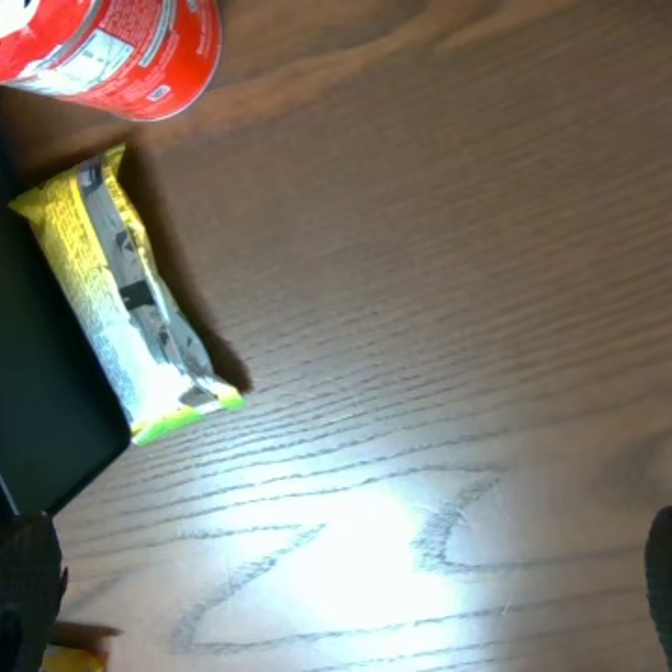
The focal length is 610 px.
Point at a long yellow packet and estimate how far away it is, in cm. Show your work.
Position in the image: (84, 223)
Edge pixels: (65, 172), (184, 424)
Size in pixels = √((184 − 65)² + (424 − 172)²) = 279 px
Actual size ≈ 11.7 cm
Distance = focal length × actual size / size in pixels = 610 × 11.7 / 279 = 25.6 cm
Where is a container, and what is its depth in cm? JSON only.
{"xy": [111, 55], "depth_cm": 17.7}
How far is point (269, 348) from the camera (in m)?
0.274
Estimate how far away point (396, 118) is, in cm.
24.6
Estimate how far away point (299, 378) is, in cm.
27.6
